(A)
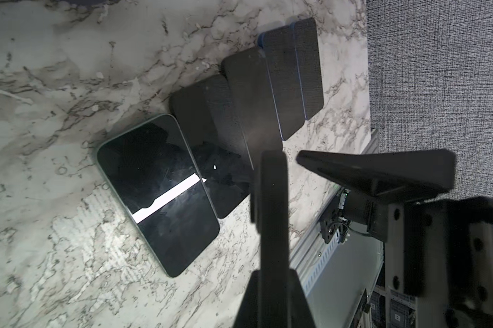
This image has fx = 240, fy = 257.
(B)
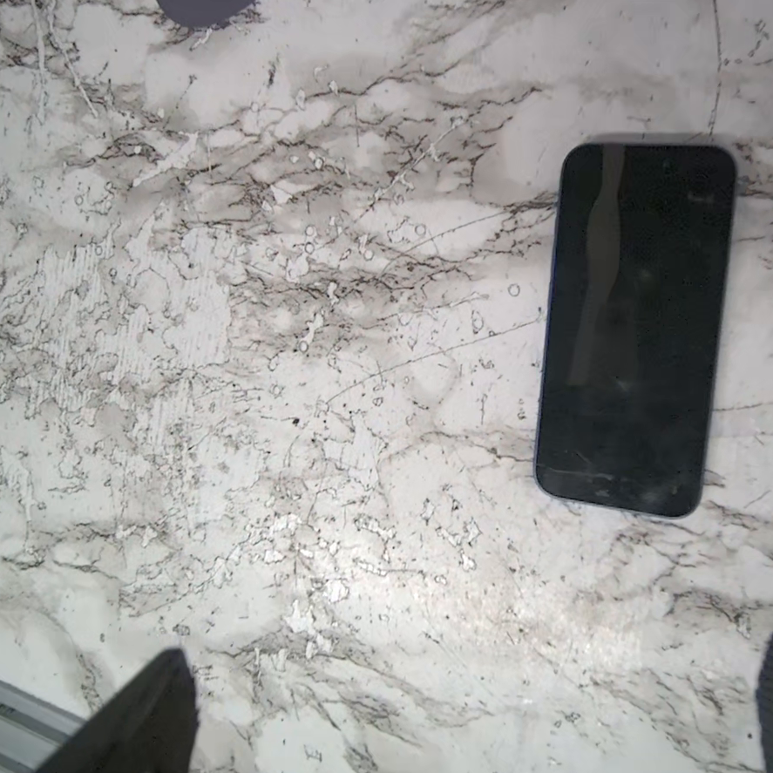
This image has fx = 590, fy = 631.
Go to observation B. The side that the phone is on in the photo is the right.
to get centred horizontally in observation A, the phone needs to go right.
